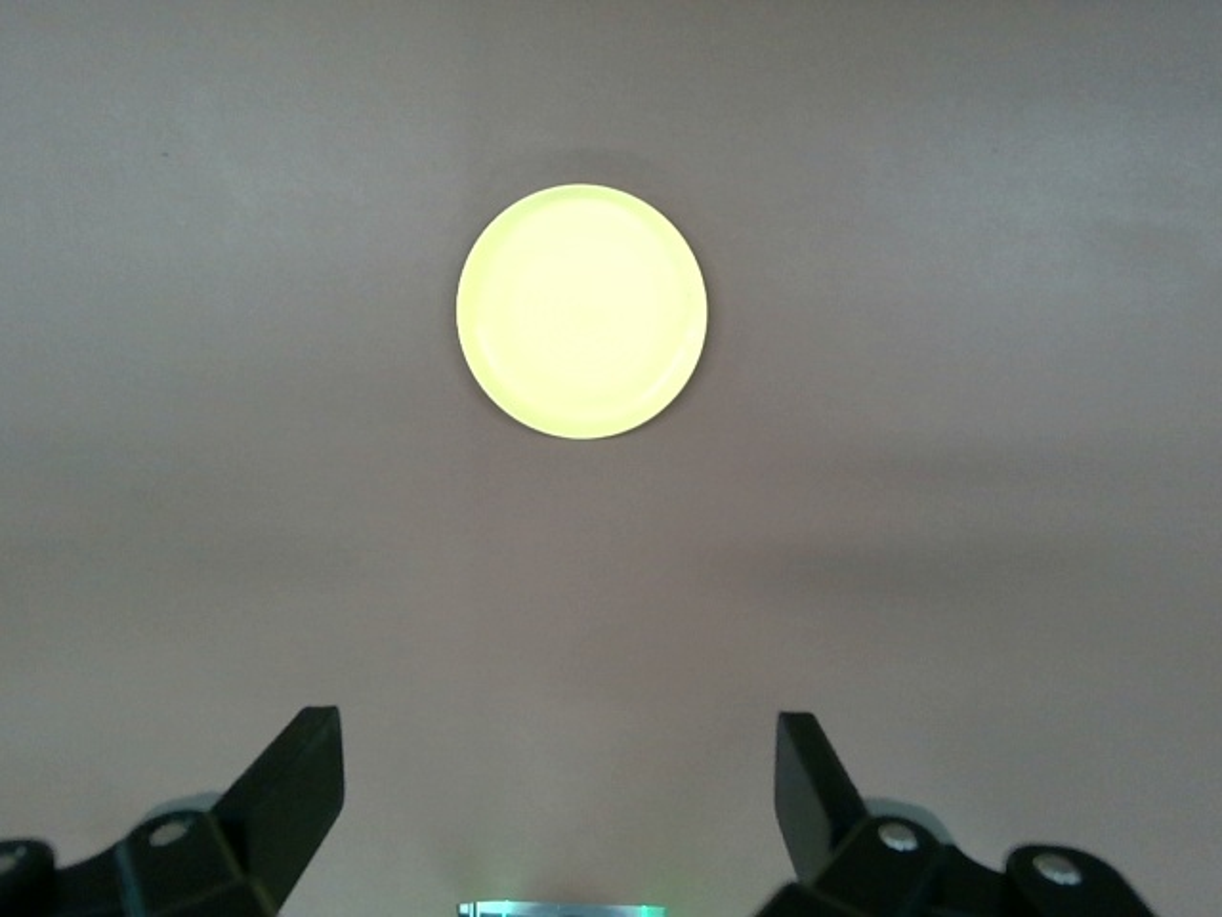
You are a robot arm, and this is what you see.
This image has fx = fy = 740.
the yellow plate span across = 18.4 cm
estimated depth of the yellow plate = 55.9 cm
